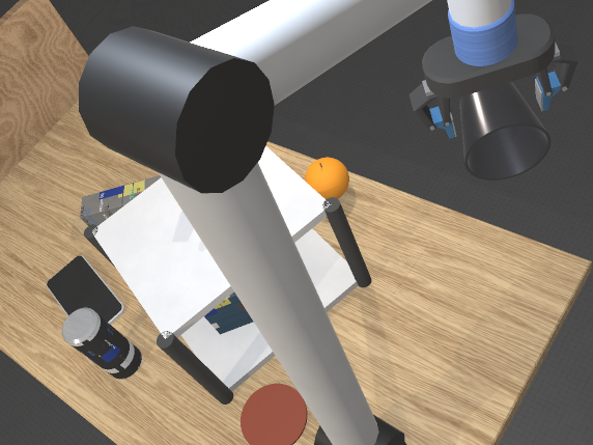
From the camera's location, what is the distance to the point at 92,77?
32.6cm

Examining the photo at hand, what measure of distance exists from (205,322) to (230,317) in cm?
6.4

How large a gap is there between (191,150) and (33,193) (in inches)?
41.97

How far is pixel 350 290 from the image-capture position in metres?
0.950

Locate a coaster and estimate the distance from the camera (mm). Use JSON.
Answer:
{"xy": [274, 418], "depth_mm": 875}

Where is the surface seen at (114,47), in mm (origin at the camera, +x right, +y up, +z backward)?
(-89, 85, -327)

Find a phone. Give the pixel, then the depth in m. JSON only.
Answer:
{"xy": [84, 290], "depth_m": 1.087}

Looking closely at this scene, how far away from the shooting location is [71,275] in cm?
111.5

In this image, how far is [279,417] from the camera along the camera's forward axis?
873mm

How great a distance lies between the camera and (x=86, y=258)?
3.731ft

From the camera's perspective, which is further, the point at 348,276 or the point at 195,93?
the point at 348,276

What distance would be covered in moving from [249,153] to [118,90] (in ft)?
0.228

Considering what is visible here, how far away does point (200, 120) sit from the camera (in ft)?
0.995

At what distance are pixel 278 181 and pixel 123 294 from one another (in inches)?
14.68

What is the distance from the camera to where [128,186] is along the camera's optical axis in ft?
3.779

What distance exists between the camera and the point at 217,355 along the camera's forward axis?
37.10 inches

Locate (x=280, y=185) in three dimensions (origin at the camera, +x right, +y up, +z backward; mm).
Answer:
(-20, 47, -848)

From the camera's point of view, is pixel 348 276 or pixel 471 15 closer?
pixel 471 15

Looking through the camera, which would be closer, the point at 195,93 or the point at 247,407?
the point at 195,93

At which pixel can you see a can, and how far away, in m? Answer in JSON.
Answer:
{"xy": [102, 343], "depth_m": 0.901}
